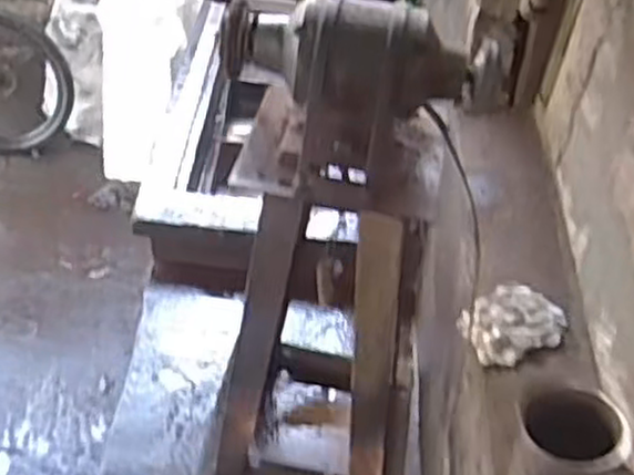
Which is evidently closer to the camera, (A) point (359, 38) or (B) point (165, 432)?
(A) point (359, 38)

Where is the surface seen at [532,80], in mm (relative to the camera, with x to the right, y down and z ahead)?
(489, -357, 1874)

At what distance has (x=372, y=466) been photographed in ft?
5.275

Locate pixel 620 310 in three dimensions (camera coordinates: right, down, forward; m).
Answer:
(0.475, 0.115, 1.280)

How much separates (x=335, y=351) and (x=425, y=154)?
0.858 meters

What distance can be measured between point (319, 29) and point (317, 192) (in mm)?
247

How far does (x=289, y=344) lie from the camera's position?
2065mm

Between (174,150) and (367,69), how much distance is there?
139.5 centimetres

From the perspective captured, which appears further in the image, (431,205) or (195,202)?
(195,202)

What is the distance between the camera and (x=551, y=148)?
1.730 meters

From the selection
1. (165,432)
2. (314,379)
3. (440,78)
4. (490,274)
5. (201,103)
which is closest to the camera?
(440,78)

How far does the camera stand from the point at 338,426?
1.931 metres

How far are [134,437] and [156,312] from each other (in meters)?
0.405

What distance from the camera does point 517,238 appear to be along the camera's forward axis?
63.55 inches

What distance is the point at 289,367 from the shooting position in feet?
6.700

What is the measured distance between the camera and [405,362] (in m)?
2.022

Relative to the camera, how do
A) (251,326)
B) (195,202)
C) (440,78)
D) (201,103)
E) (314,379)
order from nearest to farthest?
(440,78), (251,326), (314,379), (195,202), (201,103)

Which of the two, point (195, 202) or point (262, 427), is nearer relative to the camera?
point (262, 427)

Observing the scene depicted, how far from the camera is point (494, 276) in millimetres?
1601

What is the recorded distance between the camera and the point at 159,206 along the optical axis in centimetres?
217.9

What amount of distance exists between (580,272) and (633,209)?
0.221 m

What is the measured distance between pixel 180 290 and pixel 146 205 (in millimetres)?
245

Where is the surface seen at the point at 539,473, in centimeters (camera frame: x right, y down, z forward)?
(27.8, 29.6, 101.5)
